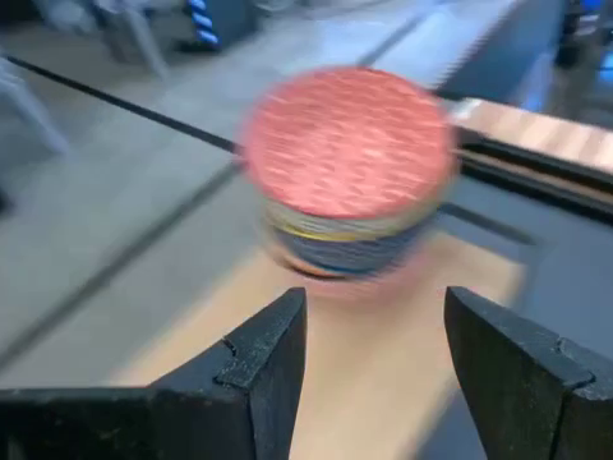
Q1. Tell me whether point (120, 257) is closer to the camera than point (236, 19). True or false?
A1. true

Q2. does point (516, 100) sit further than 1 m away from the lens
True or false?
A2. true

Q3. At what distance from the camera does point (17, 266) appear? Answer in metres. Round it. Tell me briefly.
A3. Around 1.8 m.

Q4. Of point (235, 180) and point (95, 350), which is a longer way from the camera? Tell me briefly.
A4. point (235, 180)

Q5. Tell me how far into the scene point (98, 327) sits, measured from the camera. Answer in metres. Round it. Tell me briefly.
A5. Around 1.5 m.

